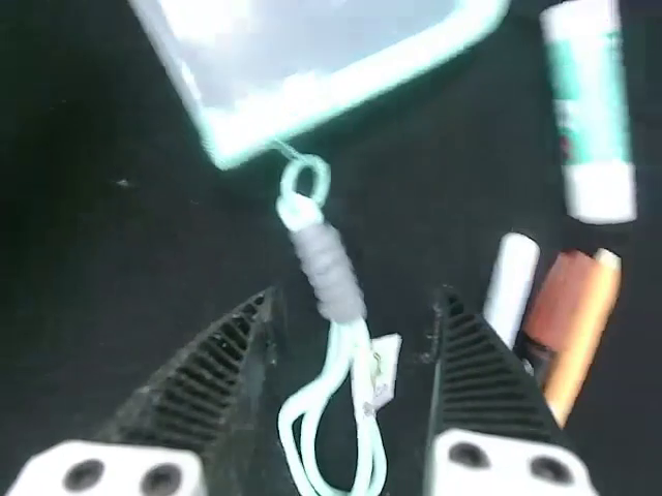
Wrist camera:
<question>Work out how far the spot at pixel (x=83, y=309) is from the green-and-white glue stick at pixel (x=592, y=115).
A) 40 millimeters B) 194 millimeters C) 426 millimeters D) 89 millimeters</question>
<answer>B</answer>
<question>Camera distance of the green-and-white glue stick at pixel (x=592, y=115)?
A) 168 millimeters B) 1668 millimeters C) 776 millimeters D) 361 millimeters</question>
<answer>A</answer>
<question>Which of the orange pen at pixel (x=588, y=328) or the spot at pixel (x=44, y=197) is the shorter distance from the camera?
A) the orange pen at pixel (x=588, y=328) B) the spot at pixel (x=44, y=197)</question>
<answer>B</answer>
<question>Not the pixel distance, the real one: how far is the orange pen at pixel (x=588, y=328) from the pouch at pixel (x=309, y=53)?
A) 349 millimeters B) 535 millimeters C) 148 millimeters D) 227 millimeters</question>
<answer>C</answer>
